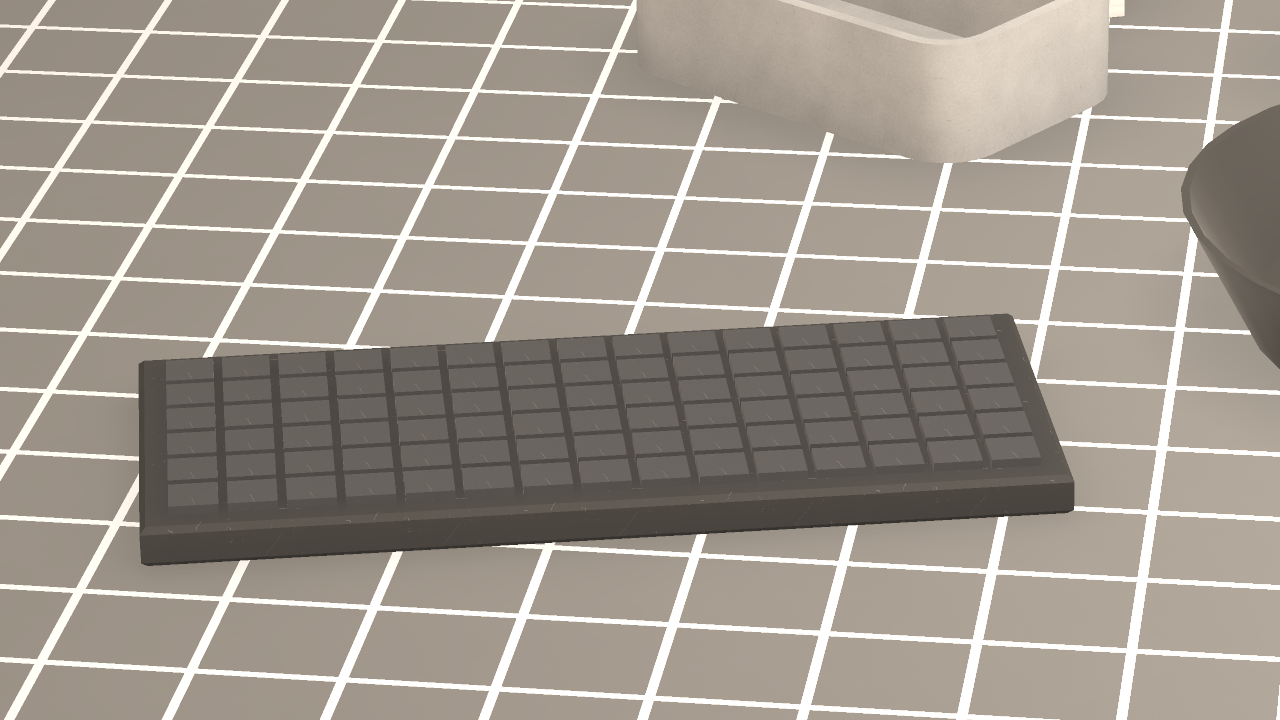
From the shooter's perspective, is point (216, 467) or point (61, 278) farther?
point (61, 278)

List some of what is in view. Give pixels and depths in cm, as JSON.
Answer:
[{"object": "keyboard", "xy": [592, 439], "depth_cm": 169.8}]

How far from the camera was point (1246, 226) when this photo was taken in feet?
6.03

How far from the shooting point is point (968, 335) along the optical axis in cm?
176.5

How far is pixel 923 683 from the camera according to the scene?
5.179 feet

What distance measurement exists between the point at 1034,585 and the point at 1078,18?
0.39 meters

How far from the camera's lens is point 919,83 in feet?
6.35

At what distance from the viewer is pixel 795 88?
1979 mm

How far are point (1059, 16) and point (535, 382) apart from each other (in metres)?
0.33

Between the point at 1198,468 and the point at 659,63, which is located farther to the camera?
the point at 659,63

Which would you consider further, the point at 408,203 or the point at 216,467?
the point at 408,203

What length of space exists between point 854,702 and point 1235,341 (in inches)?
11.44

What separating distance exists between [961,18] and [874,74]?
0.11 m

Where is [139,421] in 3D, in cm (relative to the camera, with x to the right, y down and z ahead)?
(-16.7, 2.0, 172.7)

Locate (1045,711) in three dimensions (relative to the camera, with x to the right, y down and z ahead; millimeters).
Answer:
(122, 106, 1561)

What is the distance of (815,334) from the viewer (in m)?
1.77

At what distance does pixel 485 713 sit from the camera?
156.7 cm

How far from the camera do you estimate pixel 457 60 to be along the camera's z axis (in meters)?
2.05
